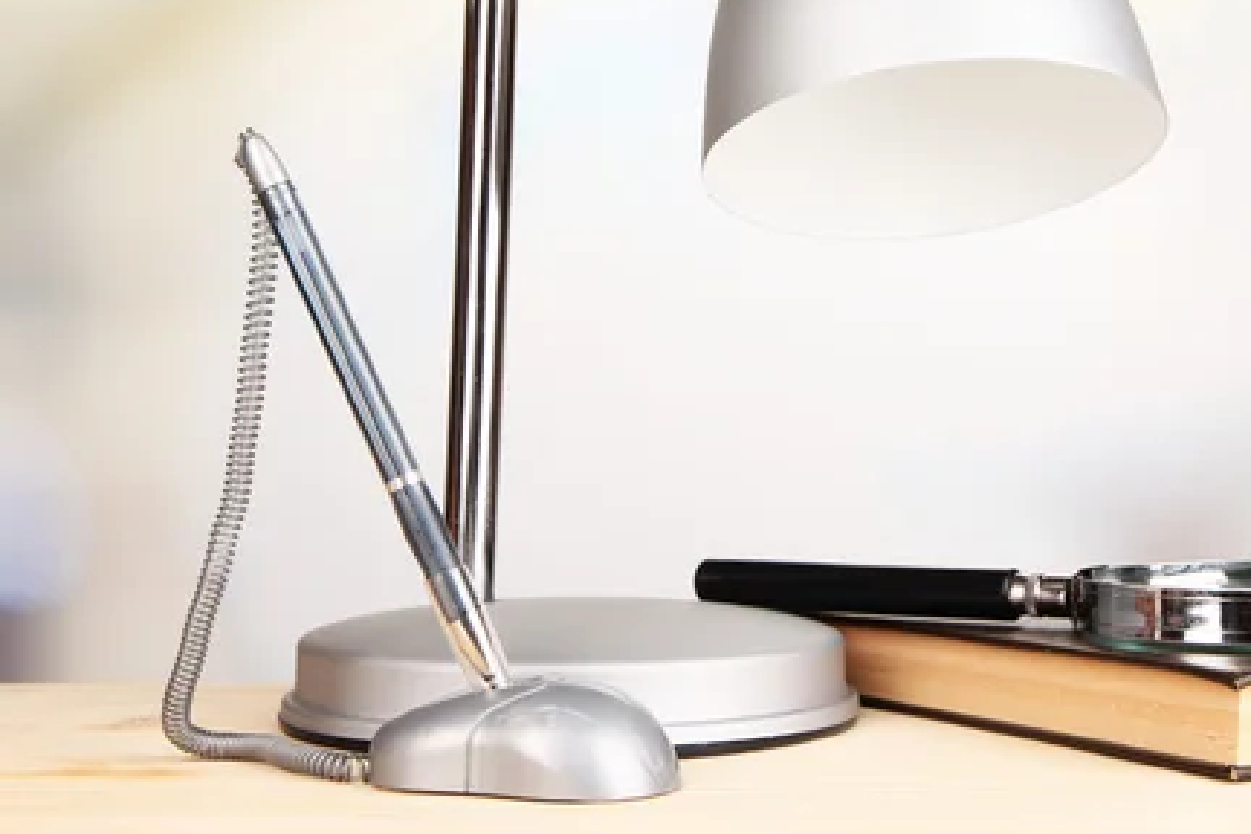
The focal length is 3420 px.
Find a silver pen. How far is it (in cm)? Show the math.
Location: (375, 418)
Endpoints: (247, 134), (496, 684)
Size in pixels = √((496 − 247)² + (684 − 134)²) = 604 px
Actual size ≈ 13.7 cm
Distance from the camera = focal length × actual size / size in pixels = 3420 × 13.7 / 604 = 77.6 cm
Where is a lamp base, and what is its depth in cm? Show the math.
Location: (592, 644)
Endpoints: (296, 667), (841, 667)
Size in pixels = 841 − 296 = 545 px
Actual size ≈ 12.9 cm
Distance from the camera = focal length × actual size / size in pixels = 3420 × 12.9 / 545 = 81.0 cm
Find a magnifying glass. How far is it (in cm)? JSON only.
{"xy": [1125, 600], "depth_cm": 83.2}
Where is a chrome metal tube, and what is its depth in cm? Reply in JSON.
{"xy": [499, 120], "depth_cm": 91.7}
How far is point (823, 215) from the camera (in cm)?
87.0
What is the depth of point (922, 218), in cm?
87.2
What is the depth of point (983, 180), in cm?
86.9
